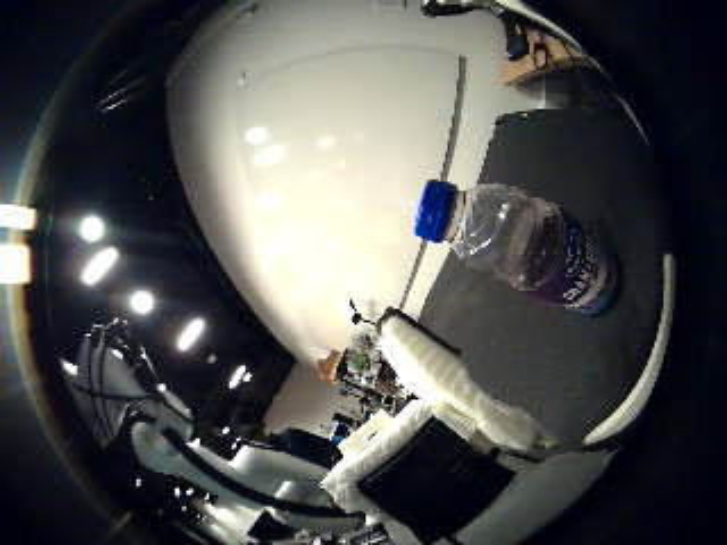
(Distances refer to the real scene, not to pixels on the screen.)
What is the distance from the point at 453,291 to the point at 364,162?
0.688 metres

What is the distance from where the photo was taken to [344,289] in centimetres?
151.6

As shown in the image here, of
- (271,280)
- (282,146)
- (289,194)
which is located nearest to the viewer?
(282,146)

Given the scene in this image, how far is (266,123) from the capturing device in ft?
2.384

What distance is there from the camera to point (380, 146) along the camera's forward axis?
0.665 metres

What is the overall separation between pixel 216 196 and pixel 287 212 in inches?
39.67

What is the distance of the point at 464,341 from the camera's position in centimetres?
37.5

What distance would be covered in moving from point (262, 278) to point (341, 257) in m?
1.377

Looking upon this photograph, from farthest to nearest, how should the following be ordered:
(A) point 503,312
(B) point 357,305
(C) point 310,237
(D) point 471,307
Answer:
(B) point 357,305, (C) point 310,237, (D) point 471,307, (A) point 503,312

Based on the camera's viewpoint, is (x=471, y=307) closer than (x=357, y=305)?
Yes

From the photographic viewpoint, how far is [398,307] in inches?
54.85

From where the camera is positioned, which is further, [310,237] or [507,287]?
[310,237]

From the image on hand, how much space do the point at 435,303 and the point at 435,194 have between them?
859 millimetres

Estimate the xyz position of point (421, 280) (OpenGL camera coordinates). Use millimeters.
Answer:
(404, -76, -1109)

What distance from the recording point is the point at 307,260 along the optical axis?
1.439 m

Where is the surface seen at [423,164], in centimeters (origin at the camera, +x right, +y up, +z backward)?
(27.4, 44.7, -65.3)

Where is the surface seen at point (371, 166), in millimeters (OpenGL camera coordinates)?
(55, 480, -749)

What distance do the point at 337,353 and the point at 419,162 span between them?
9.684 feet

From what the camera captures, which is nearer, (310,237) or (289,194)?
(289,194)

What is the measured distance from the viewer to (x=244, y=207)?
131.4cm

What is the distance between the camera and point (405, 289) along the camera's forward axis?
1223 mm

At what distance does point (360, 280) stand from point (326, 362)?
203.1cm

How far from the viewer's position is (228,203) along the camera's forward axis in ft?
4.487
